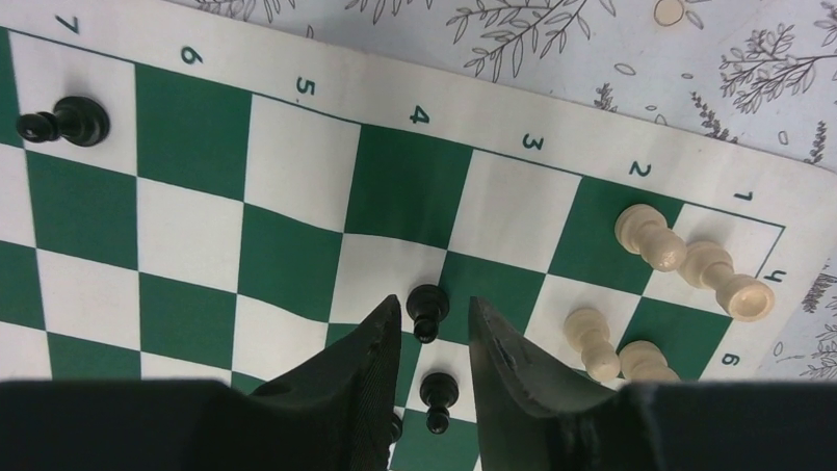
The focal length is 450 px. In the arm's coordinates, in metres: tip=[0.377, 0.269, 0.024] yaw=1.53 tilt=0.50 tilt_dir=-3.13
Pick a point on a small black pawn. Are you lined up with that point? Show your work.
Small black pawn: pixel (438, 385)
Going straight down, the gripper lands at: (437, 285)
Gap right in the image ≈ 0.000 m
Gap up in the image ≈ -0.043 m
Image right, in the arm's axes = (cos(yaw), sin(yaw)) = (cos(1.53), sin(1.53)) = (0.041, 0.999)
Image up, in the arm's axes = (-sin(yaw), cos(yaw)) = (-0.999, 0.041)
Move = gap right × image right + gap up × image up = 0.000 × (0.041, 0.999) + (-0.043) × (-0.999, 0.041) = (0.043, -0.002) m
Target = tip + move = (0.377, 0.269) + (0.043, -0.002) = (0.420, 0.267) m
Distance to move = √(0.043² + (-0.002)²) = 0.043 m
Lined up (within 0.02 m)? 0.043 ≥ 0.02, so no
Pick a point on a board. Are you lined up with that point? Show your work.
Board: pixel (312, 177)
Going straight down, the gripper lands at: (437, 285)
Gap right in the image ≈ -0.041 m
Gap up in the image ≈ 0.040 m
Image right, in the arm's axes = (cos(yaw), sin(yaw)) = (cos(1.53), sin(1.53)) = (0.041, 0.999)
Image up, in the arm's axes = (-sin(yaw), cos(yaw)) = (-0.999, 0.041)
Move = gap right × image right + gap up × image up = -0.041 × (0.041, 0.999) + 0.040 × (-0.999, 0.041) = (-0.042, -0.039) m
Target = tip + move = (0.377, 0.269) + (-0.042, -0.039) = (0.335, 0.230) m
Distance to move = √((-0.042)² + (-0.039)²) = 0.057 m
Lined up (within 0.02 m)? 0.057 ≥ 0.02, so no
